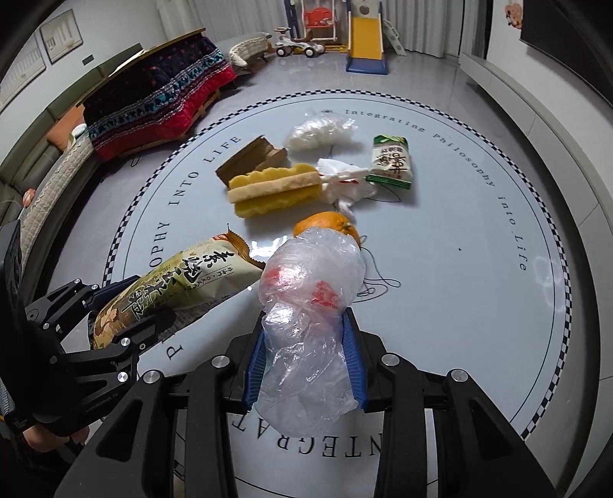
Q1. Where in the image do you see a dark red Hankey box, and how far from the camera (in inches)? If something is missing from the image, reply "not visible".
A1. not visible

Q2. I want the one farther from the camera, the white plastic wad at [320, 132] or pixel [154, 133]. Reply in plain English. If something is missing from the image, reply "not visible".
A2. Of the pair the white plastic wad at [320, 132] and pixel [154, 133], the one farther out is pixel [154, 133].

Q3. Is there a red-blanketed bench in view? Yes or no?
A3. yes

